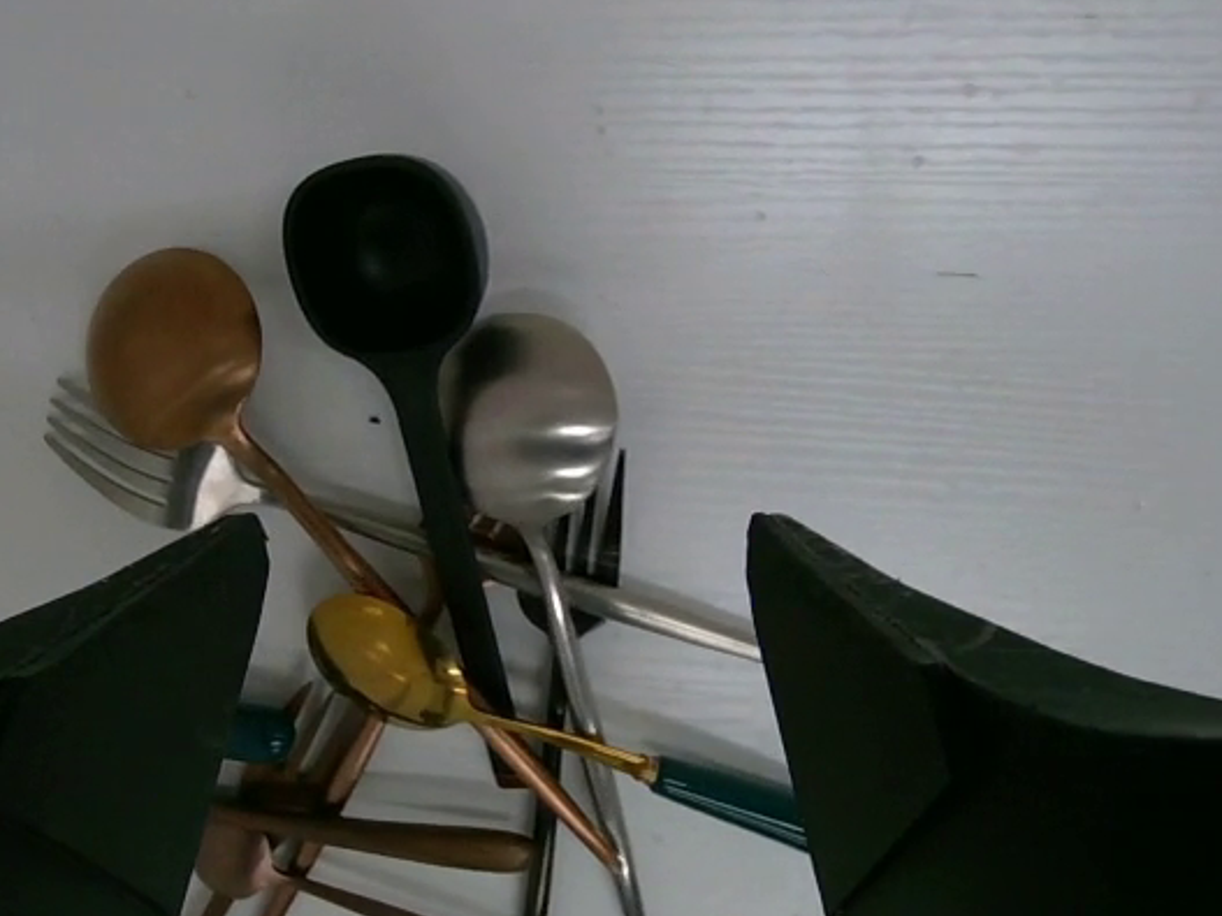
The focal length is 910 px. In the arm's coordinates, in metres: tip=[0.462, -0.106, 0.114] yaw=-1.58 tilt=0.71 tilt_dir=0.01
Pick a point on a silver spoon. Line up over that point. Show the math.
Silver spoon: at (525, 386)
Where the gripper would land: (515, 449)
Gap right in the picture: about 0.002 m
Gap up in the picture: about 0.015 m
Picture right, in the arm's axes = (cos(yaw), sin(yaw)) = (cos(-1.58), sin(-1.58)) = (-0.009, -1.000)
Picture up, in the arm's axes = (-sin(yaw), cos(yaw)) = (1.000, -0.009)
Move = gap right * picture right + gap up * picture up = 0.002 * (-0.009, -1.000) + 0.015 * (1.000, -0.009) = (0.015, -0.002) m
Target = tip + move = (0.462, -0.106) + (0.015, -0.002) = (0.477, -0.108) m
Length of the move = sqrt(0.015^2 + (-0.002)^2) = 0.015 m
Lined up to begin with (within 0.02 m)? 0.015 < 0.02, so yes
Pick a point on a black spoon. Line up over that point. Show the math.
Black spoon: at (381, 230)
Where the gripper would land: (515, 449)
Gap right in the picture: about -0.030 m
Gap up in the picture: about 0.052 m
Picture right, in the arm's axes = (cos(yaw), sin(yaw)) = (cos(-1.58), sin(-1.58)) = (-0.009, -1.000)
Picture up, in the arm's axes = (-sin(yaw), cos(yaw)) = (1.000, -0.009)
Move = gap right * picture right + gap up * picture up = -0.030 * (-0.009, -1.000) + 0.052 * (1.000, -0.009) = (0.052, 0.030) m
Target = tip + move = (0.462, -0.106) + (0.052, 0.030) = (0.514, -0.076) m
Length of the move = sqrt(0.052^2 + 0.030^2) = 0.060 m
Lined up to begin with (within 0.02 m)? 0.060 >= 0.02, so no
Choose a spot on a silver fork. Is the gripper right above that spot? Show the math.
Silver fork: at (186, 490)
Where the gripper would land: (515, 449)
Gap right in the picture: about -0.087 m
Gap up in the picture: about -0.014 m
Picture right, in the arm's axes = (cos(yaw), sin(yaw)) = (cos(-1.58), sin(-1.58)) = (-0.009, -1.000)
Picture up, in the arm's axes = (-sin(yaw), cos(yaw)) = (1.000, -0.009)
Move = gap right * picture right + gap up * picture up = -0.087 * (-0.009, -1.000) + (-0.014) * (1.000, -0.009) = (-0.013, 0.087) m
Target = tip + move = (0.462, -0.106) + (-0.013, 0.087) = (0.449, -0.019) m
Length of the move = sqrt((-0.013)^2 + 0.087^2) = 0.088 m
Lined up (within 0.02 m)? 0.088 >= 0.02, so no
